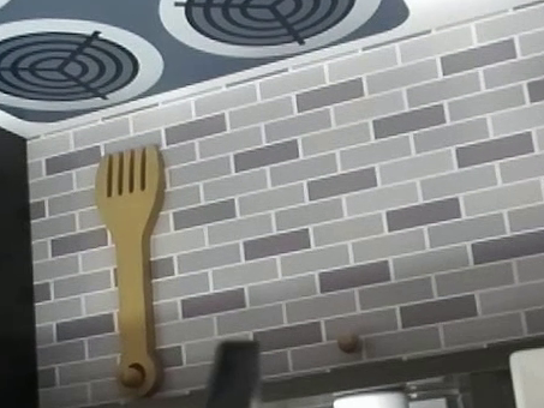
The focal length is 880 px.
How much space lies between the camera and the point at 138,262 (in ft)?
1.739

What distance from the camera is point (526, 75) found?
1.528 ft

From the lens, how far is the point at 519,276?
1.466 feet

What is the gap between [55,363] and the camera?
21.38 inches

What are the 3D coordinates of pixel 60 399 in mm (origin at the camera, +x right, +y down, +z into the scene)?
(-126, 118, 533)

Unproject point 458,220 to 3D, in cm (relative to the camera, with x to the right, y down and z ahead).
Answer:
(10.0, 0.9, 46.5)

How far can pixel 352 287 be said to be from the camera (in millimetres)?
479

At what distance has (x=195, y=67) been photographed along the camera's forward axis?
515 mm

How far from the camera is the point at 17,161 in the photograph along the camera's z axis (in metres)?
0.583

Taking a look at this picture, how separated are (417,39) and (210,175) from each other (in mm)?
143

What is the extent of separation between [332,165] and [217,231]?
3.08 inches

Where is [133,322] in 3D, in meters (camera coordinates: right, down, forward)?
(-0.080, 0.070, 0.520)

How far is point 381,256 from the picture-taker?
476 mm

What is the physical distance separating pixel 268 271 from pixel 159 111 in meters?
0.126

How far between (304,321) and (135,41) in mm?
176

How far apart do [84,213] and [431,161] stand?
0.730 feet

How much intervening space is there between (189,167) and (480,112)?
176mm

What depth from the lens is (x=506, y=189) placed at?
0.460 m
